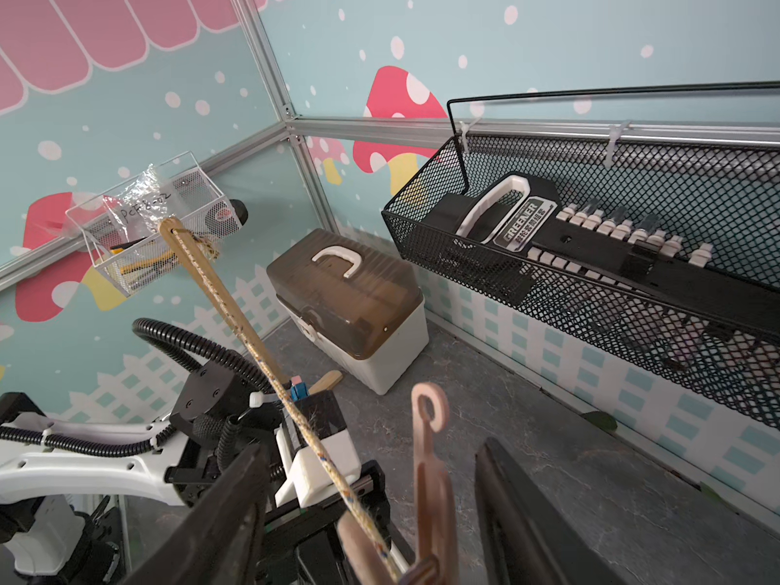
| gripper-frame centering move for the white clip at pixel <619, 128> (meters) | right by 0.229 and up by 0.072 |
